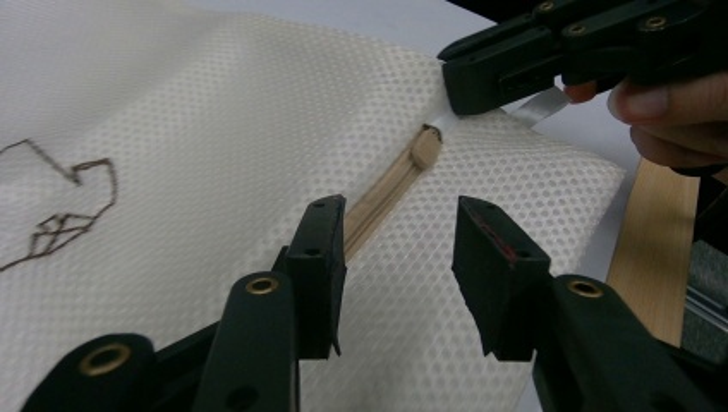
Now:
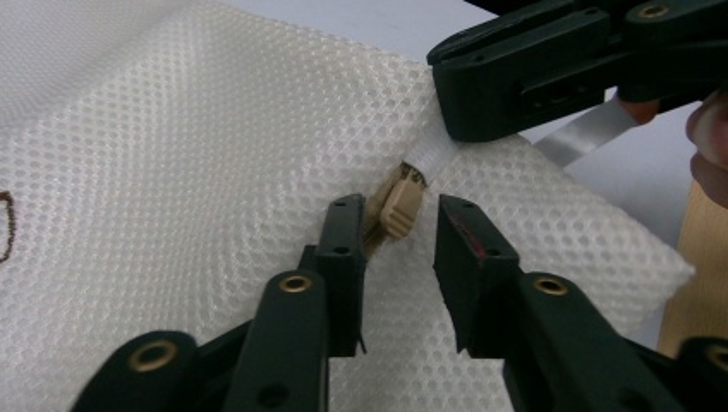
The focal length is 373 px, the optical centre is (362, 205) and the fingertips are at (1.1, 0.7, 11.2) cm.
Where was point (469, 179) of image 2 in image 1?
[471, 137]
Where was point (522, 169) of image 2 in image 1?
[506, 129]
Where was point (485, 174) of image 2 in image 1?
[481, 133]
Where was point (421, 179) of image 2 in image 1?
[438, 134]
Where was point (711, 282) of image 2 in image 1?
[655, 227]
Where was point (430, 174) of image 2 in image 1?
[443, 131]
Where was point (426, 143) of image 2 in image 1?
[438, 111]
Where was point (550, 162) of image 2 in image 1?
[522, 124]
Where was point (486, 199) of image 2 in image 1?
[486, 157]
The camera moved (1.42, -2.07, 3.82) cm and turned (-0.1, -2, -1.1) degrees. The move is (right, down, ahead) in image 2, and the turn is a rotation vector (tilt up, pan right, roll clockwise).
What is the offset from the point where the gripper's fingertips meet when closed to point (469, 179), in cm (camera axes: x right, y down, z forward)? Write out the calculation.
Match in image 1: (471, 137)
Lens distortion: small
Without the rotation = (471, 137) rotated by (0.1, 2, 1.1) degrees = (487, 138)
Disparity in y = 138 - 179 = -41 px
Pixels from centre = 138 - 205 = -67 px
Depth = (focal length * move down - pixels from centre * move ahead) / disparity = (373 * (-2.07) - (-67) * 3.82) / (-41) = (-772.11 - (-255.94)) / (-41) = -516.17 / (-41) = 12.6 cm
Right of the camera = (x - centre x) * depth / focal length = (469 - 362) * 12.6 / 373 = 3.6 cm
Down from the camera = (y - centre y) * depth / focal length = (179 - 205) * 12.6 / 373 = -0.9 cm
Offset = (right, down, depth) - fingertips = (3.6, -0.9, 12.6) - (1.1, 0.7, 11.2) = (2.5, -1.6, 1.4) cm
If I closed now, would that point be between the fingertips? no
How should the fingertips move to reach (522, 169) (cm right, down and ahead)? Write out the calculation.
Match in image 1: (506, 129)
Lens distortion: small
Without the rotation = (506, 129) rotated by (0.1, 2, 1.1) degrees = (523, 130)
Disparity in y = 130 - 169 = -39 px
Pixels from centre = 130 - 205 = -75 px
Depth = (focal length * move down - pixels from centre * move ahead) / disparity = (373 * (-2.07) - (-75) * 3.82) / (-39) = (-772.11 - (-286.5)) / (-39) = -485.61 / (-39) = 12.5 cm
Right of the camera = (x - centre x) * depth / focal length = (522 - 362) * 12.5 / 373 = 5.4 cm
Down from the camera = (y - centre y) * depth / focal length = (169 - 205) * 12.5 / 373 = -1.2 cm
Offset = (right, down, depth) - fingertips = (5.4, -1.2, 12.5) - (1.1, 0.7, 11.2) = (4.3, -1.9, 1.3) cm
If I closed now, would that point be between the fingertips? no
